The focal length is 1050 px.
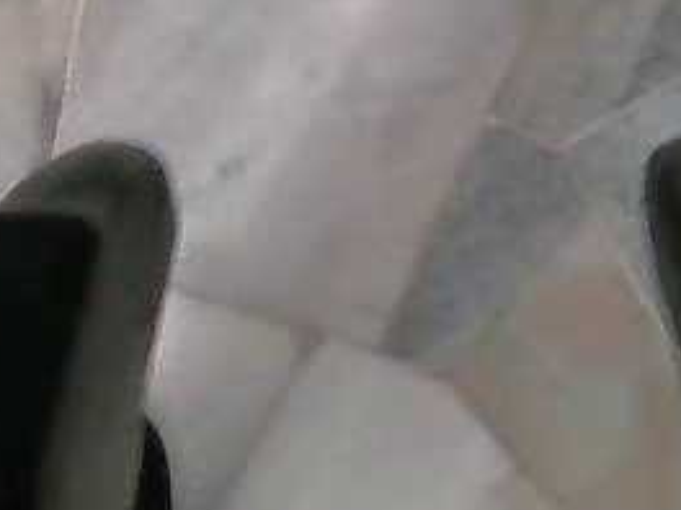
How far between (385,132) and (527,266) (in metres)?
0.13

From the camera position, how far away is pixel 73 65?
67.2 centimetres

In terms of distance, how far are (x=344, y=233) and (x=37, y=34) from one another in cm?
23.8

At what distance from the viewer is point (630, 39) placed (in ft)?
2.37

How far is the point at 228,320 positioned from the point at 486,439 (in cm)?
18.4

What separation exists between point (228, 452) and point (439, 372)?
14.5 centimetres

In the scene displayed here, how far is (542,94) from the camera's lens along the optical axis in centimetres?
71.1

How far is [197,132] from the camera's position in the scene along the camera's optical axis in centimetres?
68.1

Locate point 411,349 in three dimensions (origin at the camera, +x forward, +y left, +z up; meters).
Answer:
(0.696, -0.046, -0.060)

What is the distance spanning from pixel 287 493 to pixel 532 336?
7.43 inches

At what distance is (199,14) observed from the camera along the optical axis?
0.68 m

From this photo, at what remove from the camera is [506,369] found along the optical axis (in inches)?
27.71

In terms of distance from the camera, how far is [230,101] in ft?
2.24

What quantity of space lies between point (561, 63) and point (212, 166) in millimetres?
245

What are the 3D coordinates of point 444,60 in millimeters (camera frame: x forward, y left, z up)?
(702, -70, 131)

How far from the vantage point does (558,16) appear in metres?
0.71

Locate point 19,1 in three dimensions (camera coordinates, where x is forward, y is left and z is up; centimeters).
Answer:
(66.8, 20.9, 16.5)

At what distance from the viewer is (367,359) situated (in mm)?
692
